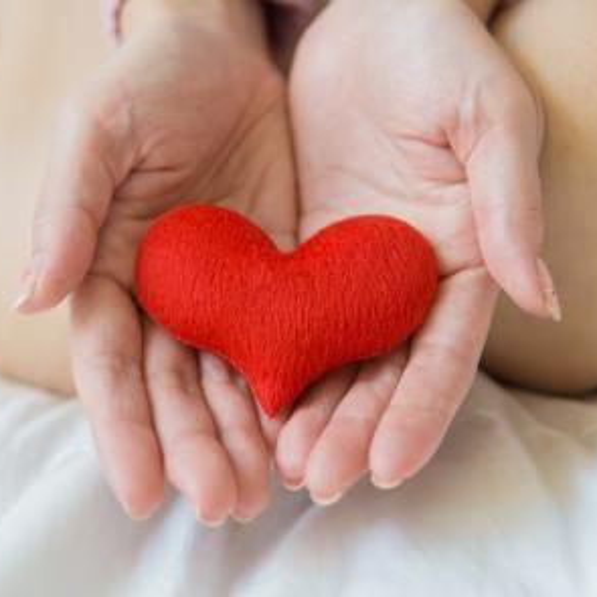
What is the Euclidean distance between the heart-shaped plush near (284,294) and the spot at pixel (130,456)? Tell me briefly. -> Straight line: 7.8 cm.
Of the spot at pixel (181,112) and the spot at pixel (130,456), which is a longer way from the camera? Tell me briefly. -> The spot at pixel (181,112) is further away.
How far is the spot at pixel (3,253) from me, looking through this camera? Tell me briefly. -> Roughly 65.8 cm.
